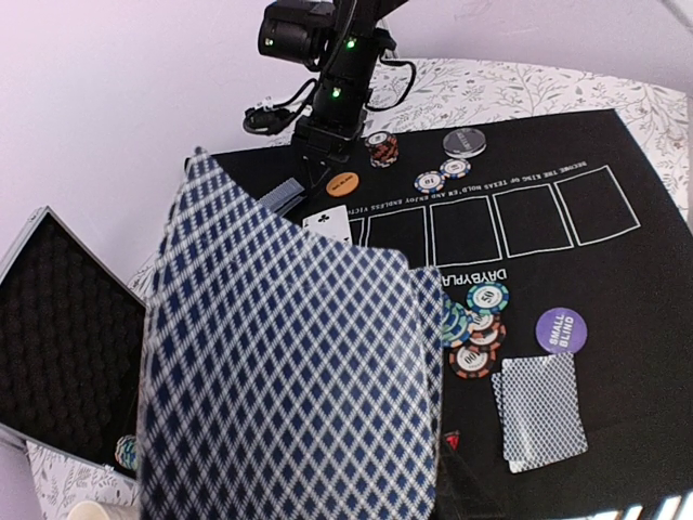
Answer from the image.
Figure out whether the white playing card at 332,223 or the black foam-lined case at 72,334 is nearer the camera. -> the black foam-lined case
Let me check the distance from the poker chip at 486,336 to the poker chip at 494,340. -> roughly 0.8cm
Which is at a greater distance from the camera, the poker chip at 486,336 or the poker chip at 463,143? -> the poker chip at 463,143
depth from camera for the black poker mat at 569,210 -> roughly 34.3cm
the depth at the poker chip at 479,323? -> roughly 30.7cm
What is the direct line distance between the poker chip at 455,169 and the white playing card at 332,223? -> roughly 17.2cm
